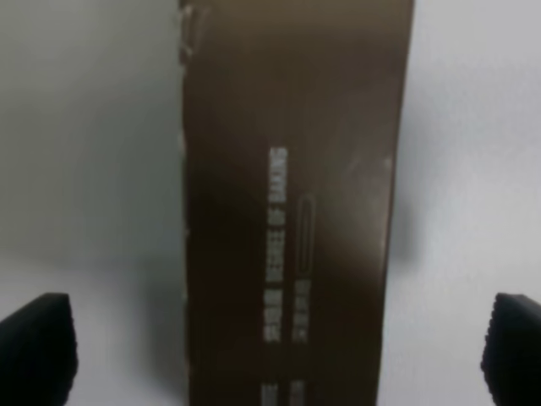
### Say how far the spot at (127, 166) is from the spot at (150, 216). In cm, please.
Around 1.5 cm, point to point.

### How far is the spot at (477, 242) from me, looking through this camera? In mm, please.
Estimated at 149 mm.

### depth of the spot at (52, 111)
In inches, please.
Roughly 5.5 in.

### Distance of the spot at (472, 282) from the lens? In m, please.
It's roughly 0.152 m from the lens.

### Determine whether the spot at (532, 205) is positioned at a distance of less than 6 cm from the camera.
Nope.

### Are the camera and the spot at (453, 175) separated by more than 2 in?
Yep.

